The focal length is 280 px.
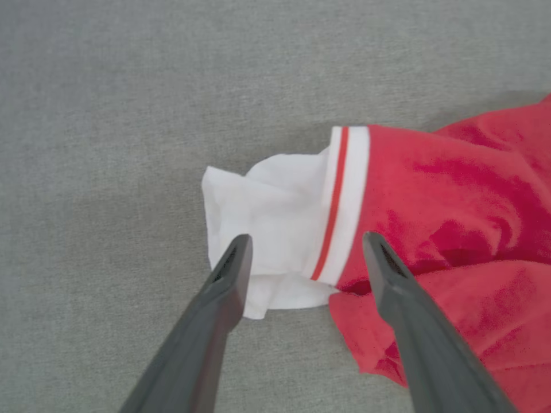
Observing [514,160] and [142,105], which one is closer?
[514,160]

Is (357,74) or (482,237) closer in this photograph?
(482,237)

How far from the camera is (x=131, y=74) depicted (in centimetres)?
20.5

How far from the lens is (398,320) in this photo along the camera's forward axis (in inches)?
2.81

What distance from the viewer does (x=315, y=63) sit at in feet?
0.629

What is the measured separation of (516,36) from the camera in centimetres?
18.1

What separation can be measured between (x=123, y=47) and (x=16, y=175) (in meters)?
0.115

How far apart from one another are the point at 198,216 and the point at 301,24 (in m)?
0.154

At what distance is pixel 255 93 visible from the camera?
7.61 inches

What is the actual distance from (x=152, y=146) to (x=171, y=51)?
0.072 metres

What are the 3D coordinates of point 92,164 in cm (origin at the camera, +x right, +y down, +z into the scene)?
(-12.1, -2.8, 19.8)

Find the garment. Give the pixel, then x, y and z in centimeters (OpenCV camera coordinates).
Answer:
(507, 240), at (12.8, 1.9, 14.0)

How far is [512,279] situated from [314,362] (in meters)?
0.124

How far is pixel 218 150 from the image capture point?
0.191m

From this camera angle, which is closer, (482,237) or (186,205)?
(482,237)

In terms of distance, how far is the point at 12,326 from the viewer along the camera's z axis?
191 mm

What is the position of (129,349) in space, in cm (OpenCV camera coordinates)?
(-9.0, 8.8, 18.5)

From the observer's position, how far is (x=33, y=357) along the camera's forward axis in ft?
0.620
